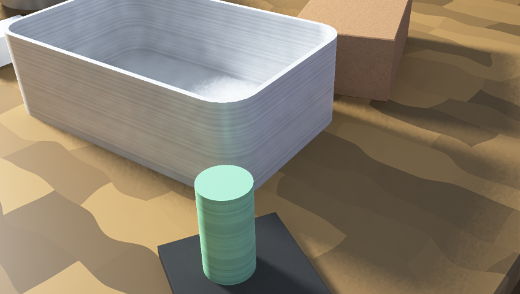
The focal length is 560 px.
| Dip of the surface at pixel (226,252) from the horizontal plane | 90° |
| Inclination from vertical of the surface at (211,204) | 0° |
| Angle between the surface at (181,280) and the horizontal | 0° |
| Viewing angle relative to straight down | 56° |
